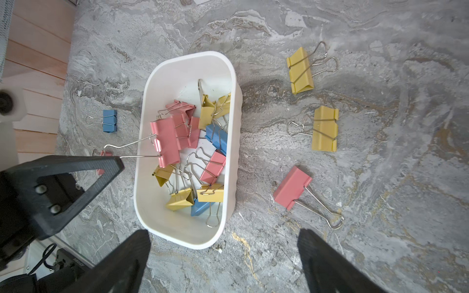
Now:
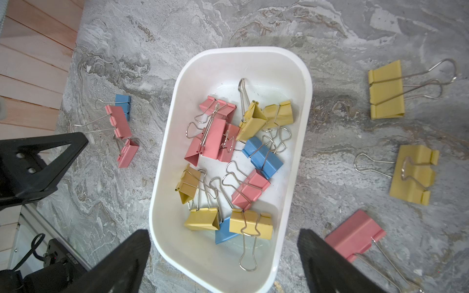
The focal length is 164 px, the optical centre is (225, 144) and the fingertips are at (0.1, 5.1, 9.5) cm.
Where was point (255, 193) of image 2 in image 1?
[218, 168]
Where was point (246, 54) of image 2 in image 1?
[192, 60]
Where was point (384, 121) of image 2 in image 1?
[303, 94]
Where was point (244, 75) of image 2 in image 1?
[199, 76]
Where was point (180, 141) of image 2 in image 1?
[153, 139]
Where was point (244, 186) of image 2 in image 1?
[208, 164]
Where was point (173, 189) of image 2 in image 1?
[150, 175]
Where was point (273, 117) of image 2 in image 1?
[220, 105]
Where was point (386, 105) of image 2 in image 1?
[299, 82]
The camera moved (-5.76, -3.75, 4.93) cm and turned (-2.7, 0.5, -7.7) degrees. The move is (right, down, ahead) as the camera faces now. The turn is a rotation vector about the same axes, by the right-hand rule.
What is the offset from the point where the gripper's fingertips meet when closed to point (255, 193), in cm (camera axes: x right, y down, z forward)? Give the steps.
Same point in image 1: (218, 168)
Lens distortion: small
With the camera's turn undone = (218, 168) rotated by (2.7, -0.5, 7.7) degrees = (214, 159)
Disparity in x = 214 - 255 = -41 px
Pixels from centre = 214 - 225 = -11 px
Depth = (focal length * move right - pixels from centre * move ahead) / disparity = (164 * (-5.76) - (-11) * 4.93) / (-41) = (-944.64 - (-54.23)) / (-41) = -890.41 / (-41) = 21.7 cm
Right of the camera: about 4.1 cm
Down from the camera: about 6.0 cm
From the fingertips = (right, down, depth) - fingertips = (4.1, 6.0, 21.7) - (0.1, 5.1, 9.5) = (4.0, 0.9, 12.2) cm
Between the fingers? no
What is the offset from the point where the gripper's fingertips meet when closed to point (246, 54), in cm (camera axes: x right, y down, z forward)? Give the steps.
Same point in image 1: (192, 60)
Lens distortion: small
With the camera's turn undone = (192, 60) rotated by (2.7, -0.5, 7.7) degrees = (202, 46)
Disparity in x = 202 - 246 = -44 px
Pixels from centre = 202 - 225 = -23 px
Depth = (focal length * move right - pixels from centre * move ahead) / disparity = (164 * (-5.76) - (-23) * 4.93) / (-44) = (-944.64 - (-113.39)) / (-44) = -831.25 / (-44) = 18.9 cm
Right of the camera: about 2.5 cm
Down from the camera: about -9.6 cm
From the fingertips = (right, down, depth) - fingertips = (2.5, -9.6, 18.9) - (0.1, 5.1, 9.5) = (2.4, -14.7, 9.4) cm
Between the fingers? no
